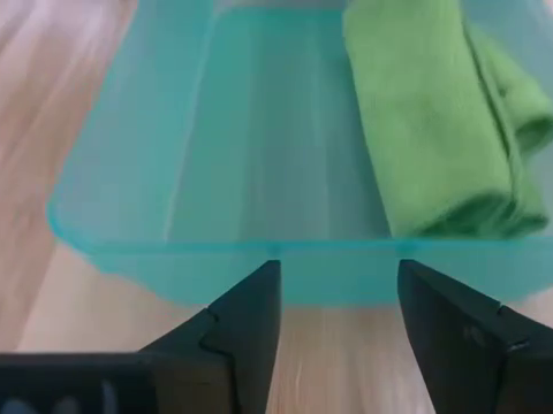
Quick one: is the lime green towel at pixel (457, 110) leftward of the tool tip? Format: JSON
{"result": false}
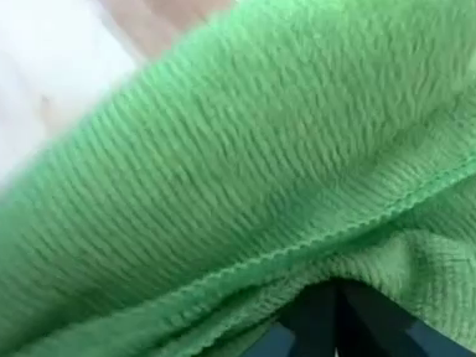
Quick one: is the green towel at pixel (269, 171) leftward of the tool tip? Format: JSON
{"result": true}
